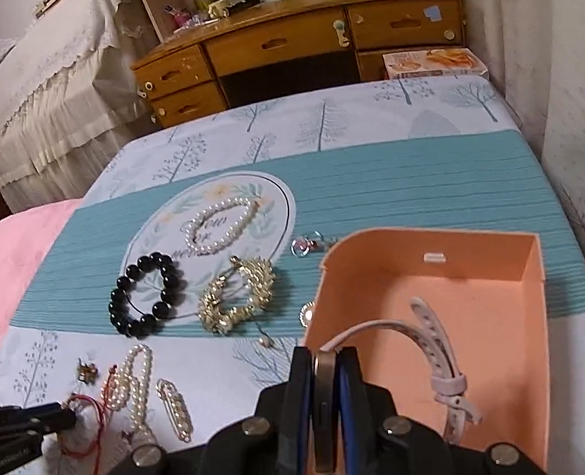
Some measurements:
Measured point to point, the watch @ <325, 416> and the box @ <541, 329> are 12.6 centimeters apart.
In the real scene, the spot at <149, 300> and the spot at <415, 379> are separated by 24.4 centimeters, point to point.
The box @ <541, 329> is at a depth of 14.3 centimeters.
